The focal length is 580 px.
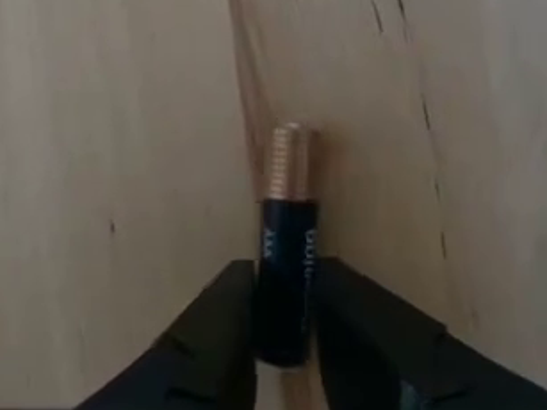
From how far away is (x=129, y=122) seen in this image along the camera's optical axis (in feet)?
0.373

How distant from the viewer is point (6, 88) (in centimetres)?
11.5

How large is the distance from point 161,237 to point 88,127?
0.089ft

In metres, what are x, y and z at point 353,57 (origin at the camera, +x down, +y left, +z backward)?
(-0.028, -0.015, -0.110)

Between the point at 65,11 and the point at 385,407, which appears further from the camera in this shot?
the point at 65,11

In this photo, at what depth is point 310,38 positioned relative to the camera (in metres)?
0.111

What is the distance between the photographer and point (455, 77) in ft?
0.359

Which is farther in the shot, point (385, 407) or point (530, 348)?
point (530, 348)

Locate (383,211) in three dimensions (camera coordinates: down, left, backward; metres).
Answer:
(0.001, -0.021, -0.112)

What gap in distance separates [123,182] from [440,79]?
0.211 feet

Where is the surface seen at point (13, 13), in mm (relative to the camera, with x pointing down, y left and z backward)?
(-40, 54, -114)

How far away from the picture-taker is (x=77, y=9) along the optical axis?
0.113m

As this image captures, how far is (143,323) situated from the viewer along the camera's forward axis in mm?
116

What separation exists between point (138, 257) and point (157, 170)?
0.71 inches

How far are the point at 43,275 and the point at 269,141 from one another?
54 mm

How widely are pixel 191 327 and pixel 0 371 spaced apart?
0.066m

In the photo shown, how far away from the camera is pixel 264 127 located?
0.368 feet

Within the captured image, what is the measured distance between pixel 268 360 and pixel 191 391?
0.048 meters

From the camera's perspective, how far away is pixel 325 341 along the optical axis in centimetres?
9.7

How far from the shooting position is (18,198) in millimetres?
116
